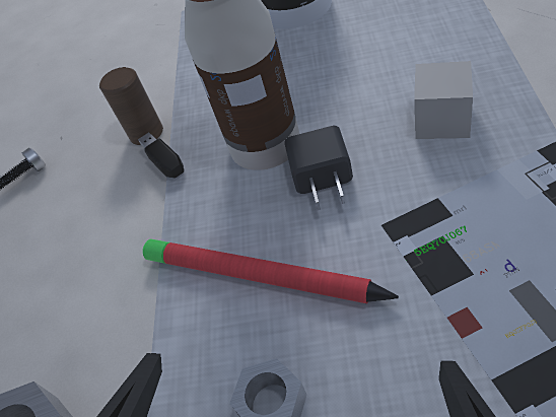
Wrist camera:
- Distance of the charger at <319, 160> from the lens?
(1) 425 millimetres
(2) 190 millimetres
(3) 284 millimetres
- (3) 284 millimetres
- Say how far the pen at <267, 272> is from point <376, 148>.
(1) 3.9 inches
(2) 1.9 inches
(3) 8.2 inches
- (1) 3.9 inches
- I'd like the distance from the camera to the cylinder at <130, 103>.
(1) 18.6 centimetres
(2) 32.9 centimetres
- (2) 32.9 centimetres
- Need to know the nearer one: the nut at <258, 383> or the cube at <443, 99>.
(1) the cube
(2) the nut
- (2) the nut
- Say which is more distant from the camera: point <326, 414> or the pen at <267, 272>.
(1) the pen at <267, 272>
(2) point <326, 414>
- (1) the pen at <267, 272>
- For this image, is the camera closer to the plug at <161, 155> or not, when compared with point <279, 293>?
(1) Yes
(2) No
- (2) No
